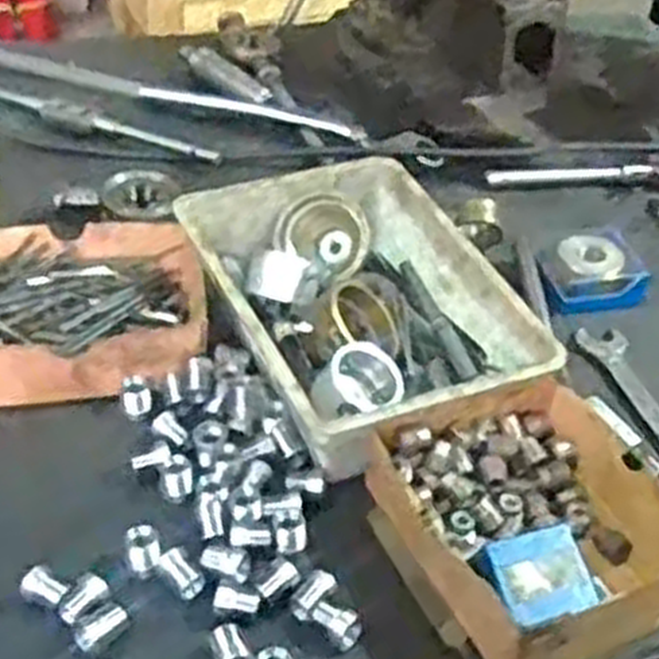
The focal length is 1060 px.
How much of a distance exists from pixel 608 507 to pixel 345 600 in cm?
17.2

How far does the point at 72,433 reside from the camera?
2.144 ft

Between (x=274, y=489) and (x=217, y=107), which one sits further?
(x=217, y=107)

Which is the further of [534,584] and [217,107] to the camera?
[217,107]

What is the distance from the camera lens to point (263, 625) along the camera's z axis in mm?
545

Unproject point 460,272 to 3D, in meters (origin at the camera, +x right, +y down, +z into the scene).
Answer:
(0.089, -0.038, 0.722)

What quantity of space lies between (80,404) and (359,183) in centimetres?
27.3

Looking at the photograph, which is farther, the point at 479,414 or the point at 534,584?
the point at 479,414

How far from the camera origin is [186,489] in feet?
2.021

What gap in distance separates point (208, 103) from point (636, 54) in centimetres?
47.4

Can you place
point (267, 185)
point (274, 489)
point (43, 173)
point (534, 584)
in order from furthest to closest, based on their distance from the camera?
1. point (43, 173)
2. point (267, 185)
3. point (274, 489)
4. point (534, 584)

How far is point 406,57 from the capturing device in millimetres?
1015

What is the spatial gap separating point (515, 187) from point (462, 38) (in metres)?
0.147

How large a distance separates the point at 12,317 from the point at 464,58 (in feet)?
1.534

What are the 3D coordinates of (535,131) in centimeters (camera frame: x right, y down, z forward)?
(19.6, -18.7, 100.6)

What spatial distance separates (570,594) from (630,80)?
740 mm

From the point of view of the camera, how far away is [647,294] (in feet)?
2.568

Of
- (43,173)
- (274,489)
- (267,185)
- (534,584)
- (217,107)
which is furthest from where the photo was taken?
(217,107)

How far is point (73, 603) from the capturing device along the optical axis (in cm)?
54.4

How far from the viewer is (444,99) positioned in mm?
969

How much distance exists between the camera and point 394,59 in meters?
1.029

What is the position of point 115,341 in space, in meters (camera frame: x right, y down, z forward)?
(-0.131, 0.008, 0.654)

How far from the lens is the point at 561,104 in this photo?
97.1 cm
